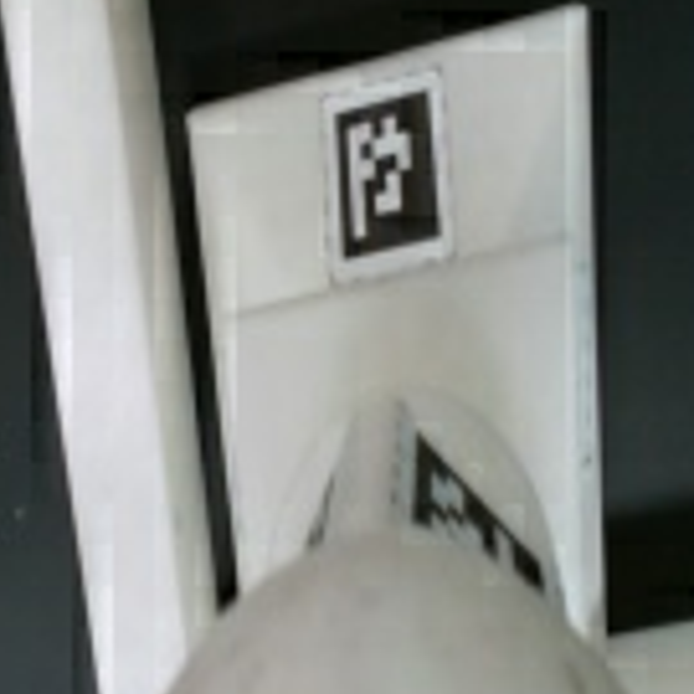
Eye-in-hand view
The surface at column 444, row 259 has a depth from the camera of 7 in.
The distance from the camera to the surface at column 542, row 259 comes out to 7 in.
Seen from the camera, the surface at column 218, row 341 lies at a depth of 7 in.
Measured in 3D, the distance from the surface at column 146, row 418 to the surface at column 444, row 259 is 3 in.
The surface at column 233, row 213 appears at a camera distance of 7 in.
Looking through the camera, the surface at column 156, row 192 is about 7 in away.
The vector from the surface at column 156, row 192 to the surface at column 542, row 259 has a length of 3 in.
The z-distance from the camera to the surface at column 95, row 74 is 6 in.
